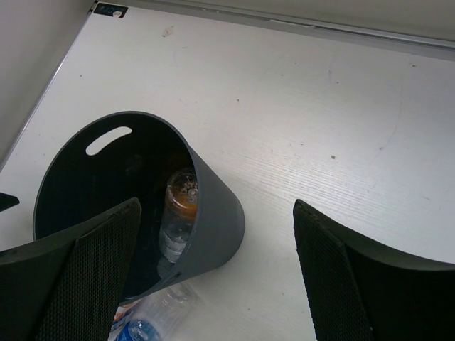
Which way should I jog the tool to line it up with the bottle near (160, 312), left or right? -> Left
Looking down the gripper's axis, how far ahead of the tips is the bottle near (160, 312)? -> 0.033 m
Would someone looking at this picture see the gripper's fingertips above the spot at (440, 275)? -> Yes
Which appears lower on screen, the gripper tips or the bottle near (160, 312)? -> The bottle near (160, 312)
